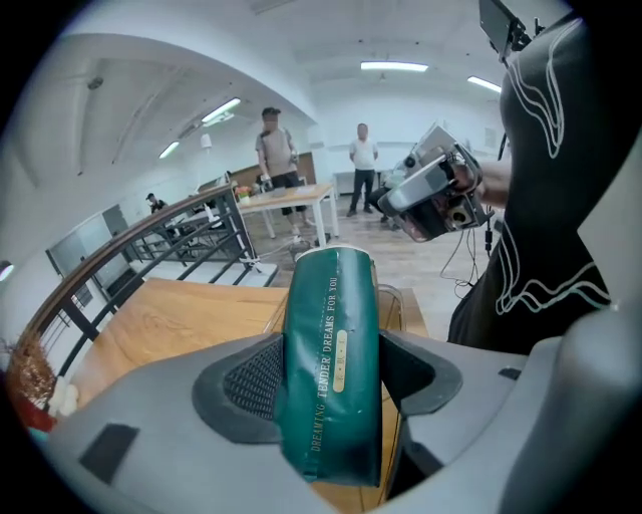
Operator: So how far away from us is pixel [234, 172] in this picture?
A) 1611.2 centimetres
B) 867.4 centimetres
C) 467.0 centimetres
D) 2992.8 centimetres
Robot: C
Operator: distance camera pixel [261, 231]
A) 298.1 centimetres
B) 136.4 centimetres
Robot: A
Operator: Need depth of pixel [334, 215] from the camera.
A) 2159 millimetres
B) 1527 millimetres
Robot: A
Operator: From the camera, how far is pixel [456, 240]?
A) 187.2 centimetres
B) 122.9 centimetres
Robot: A
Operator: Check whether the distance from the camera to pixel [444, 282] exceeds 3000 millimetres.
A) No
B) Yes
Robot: A
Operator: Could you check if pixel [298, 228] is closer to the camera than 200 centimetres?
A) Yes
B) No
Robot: B
